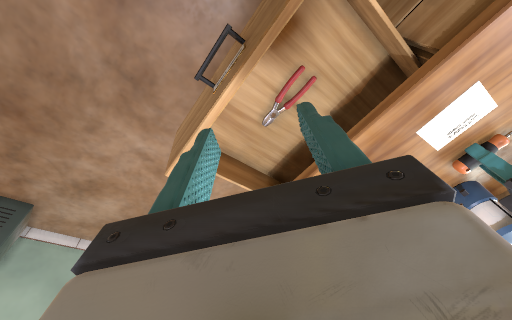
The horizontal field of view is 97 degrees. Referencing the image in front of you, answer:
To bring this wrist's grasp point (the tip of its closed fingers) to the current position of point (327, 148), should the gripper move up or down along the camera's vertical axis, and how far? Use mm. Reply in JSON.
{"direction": "down", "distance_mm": 19}

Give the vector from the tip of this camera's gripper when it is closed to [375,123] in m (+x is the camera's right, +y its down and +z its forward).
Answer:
(0.219, -0.042, 0.233)

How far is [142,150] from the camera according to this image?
4.667ft

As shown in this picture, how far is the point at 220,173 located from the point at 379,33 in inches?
18.43

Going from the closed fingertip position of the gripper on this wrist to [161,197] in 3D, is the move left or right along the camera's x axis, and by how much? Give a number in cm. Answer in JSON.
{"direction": "left", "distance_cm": 4.7}

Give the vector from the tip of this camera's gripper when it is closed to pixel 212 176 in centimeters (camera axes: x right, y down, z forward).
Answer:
(-3.0, 3.6, -3.0)

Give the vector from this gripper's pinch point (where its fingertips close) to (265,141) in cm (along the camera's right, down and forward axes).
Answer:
(2.7, -2.9, 46.9)

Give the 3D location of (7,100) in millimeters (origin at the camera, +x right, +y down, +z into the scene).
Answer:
(-1251, -299, 1143)

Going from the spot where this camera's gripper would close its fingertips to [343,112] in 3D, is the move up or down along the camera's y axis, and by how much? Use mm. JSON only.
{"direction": "up", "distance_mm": 106}

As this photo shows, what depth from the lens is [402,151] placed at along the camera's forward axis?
0.470m

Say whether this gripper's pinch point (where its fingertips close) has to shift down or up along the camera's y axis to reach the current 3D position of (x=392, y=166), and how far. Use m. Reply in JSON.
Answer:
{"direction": "down", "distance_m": 0.027}

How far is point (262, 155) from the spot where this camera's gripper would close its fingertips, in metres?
0.501

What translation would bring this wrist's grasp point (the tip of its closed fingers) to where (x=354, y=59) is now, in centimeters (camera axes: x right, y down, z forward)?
(23.1, -21.2, 35.1)

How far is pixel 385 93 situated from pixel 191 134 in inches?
20.16

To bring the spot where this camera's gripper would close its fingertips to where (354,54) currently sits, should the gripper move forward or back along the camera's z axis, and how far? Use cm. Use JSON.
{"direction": "forward", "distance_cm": 34.3}

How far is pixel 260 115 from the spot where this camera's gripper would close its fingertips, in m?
0.425

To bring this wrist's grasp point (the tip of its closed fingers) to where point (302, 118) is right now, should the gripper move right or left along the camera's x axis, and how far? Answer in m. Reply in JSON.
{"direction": "right", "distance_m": 0.031}

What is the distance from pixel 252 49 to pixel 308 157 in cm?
43.5

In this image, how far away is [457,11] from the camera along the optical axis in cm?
39.2

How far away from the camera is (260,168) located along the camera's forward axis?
716mm
